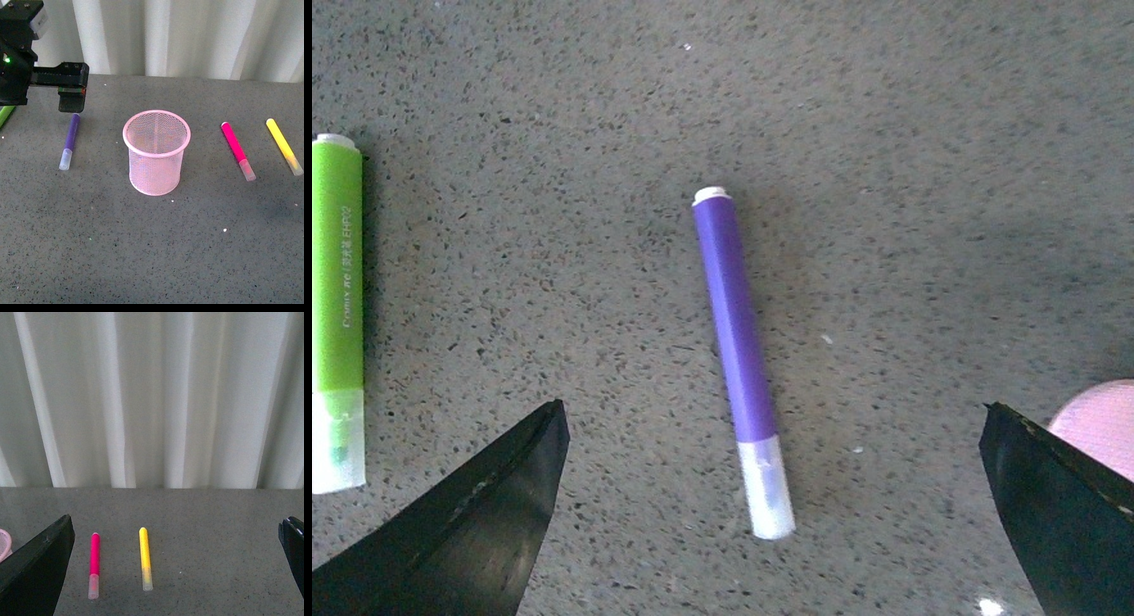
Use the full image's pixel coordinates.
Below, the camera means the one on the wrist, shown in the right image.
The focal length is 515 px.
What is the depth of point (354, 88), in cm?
20.4
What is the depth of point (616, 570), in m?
0.185
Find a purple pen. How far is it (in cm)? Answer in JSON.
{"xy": [740, 349], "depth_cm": 18.6}
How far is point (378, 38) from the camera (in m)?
0.207
